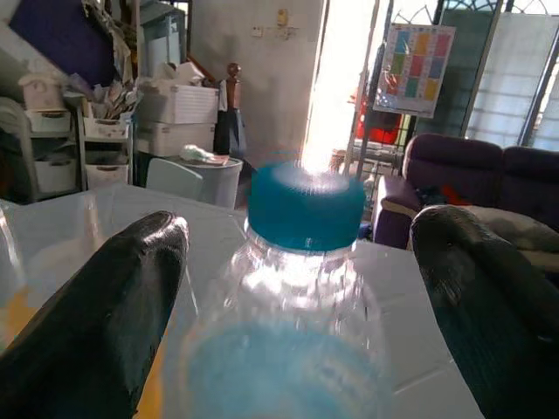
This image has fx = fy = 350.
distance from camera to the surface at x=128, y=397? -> 6.8 cm
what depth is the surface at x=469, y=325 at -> 7.4 cm
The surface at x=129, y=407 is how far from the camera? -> 7.0 cm
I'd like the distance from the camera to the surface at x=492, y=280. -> 6.7 cm
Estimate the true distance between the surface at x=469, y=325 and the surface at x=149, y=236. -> 7.1 cm
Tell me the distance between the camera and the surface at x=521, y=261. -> 6.8 cm
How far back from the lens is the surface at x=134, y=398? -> 7.2 cm
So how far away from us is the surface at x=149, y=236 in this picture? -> 8.0 cm
